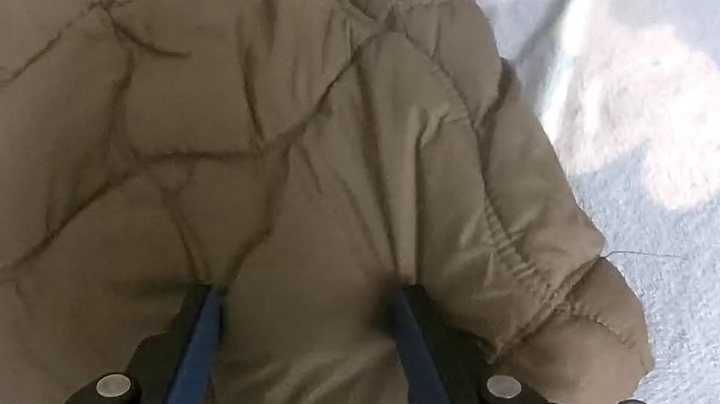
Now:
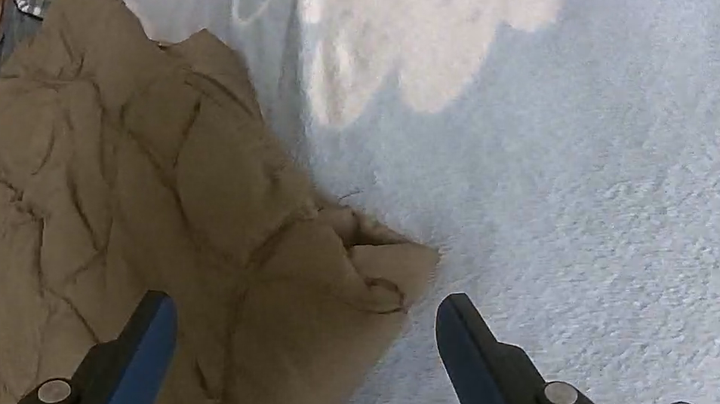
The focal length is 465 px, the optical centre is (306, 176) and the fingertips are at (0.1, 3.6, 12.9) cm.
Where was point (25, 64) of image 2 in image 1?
out of view
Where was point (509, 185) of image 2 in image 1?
[710, 305]
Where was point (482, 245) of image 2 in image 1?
[670, 349]
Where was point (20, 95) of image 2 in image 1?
out of view
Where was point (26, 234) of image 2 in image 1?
[109, 59]
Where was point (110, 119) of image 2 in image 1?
out of view
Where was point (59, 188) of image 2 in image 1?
[207, 32]
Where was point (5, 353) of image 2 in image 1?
out of view
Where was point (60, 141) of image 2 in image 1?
out of view
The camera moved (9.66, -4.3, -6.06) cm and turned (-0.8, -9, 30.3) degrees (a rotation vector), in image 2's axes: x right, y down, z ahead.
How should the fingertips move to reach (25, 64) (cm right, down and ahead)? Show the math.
Match in image 1: out of view, so can't triangulate
Estimated depth ~ 25.6 cm
Right of the camera ~ -18.3 cm
Down from the camera ~ -7.3 cm
Offset = (right, down, depth) - fingertips = (-18.3, -7.3, 25.6) - (0.1, 3.6, 12.9) = (-18.4, -10.9, 12.7) cm
Would the fingertips close on that exact spot? no
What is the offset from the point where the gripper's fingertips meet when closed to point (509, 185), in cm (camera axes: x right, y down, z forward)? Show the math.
Match in image 1: (710, 305)
Lens distortion: too large to triangulate
Estimated depth ~ 15.2 cm
Right of the camera ~ 7.1 cm
Down from the camera ~ 0.3 cm
Offset = (right, down, depth) - fingertips = (7.1, 0.3, 15.2) - (0.1, 3.6, 12.9) = (7.0, -3.3, 2.3) cm
Would the fingertips close on that exact spot? no
